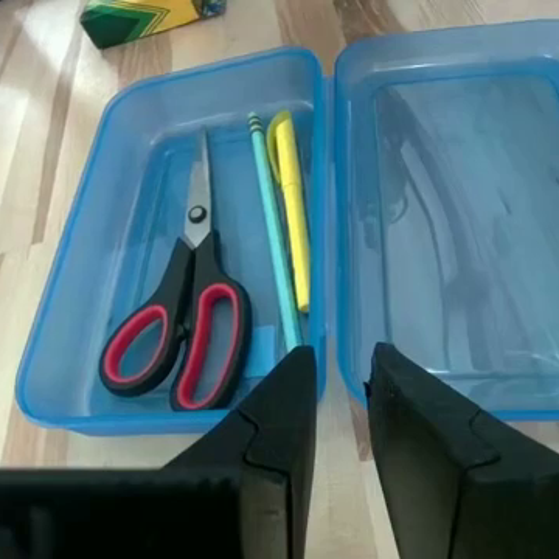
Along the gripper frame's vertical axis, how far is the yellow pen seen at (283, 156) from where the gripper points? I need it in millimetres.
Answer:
23 up
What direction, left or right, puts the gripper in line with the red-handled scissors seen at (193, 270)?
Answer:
left
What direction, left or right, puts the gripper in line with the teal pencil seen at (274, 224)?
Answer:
left
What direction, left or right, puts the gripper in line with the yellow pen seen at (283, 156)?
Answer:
left
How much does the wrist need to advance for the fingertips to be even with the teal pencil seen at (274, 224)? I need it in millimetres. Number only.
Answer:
162
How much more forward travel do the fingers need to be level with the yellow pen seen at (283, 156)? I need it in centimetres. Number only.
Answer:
19.4
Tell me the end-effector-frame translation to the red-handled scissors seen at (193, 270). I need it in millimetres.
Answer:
60 to the left, then 30 down, then 151 forward
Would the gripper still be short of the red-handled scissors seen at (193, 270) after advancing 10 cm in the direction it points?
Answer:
yep
